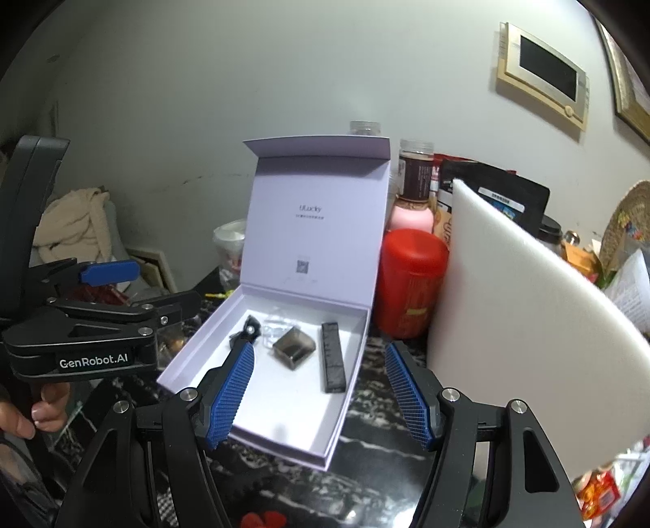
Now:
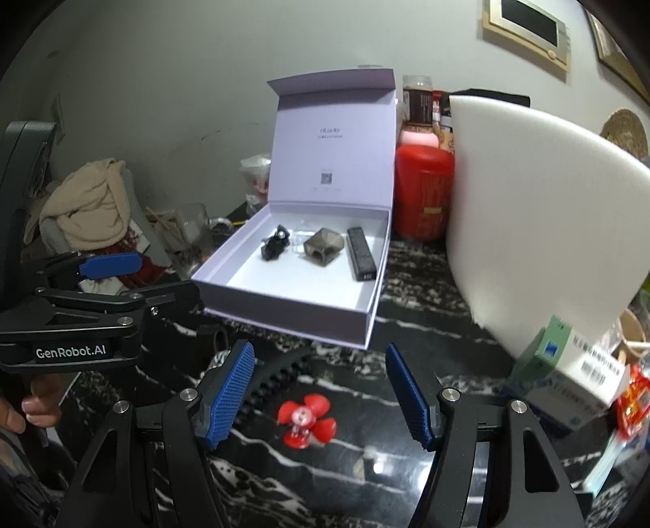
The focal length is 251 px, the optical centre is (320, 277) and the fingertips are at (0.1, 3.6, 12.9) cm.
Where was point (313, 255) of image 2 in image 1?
[282, 356]
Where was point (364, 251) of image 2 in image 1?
[336, 358]
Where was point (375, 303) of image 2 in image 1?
[341, 421]
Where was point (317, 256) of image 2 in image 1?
[286, 358]
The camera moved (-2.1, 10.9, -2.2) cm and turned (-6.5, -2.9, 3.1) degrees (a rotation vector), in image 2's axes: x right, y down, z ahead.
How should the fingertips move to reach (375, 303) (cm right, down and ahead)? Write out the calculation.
Match in image 1: (341, 421)
Lens distortion: too large to triangulate
Depth: about 30.3 cm
Right of the camera: about 6.8 cm
Down from the camera: about 3.2 cm
Offset = (right, down, depth) - fingertips = (6.8, 3.2, 30.3) - (0.1, 3.6, 12.9) = (6.7, -0.4, 17.4) cm
Is that point where the fingertips would close? no
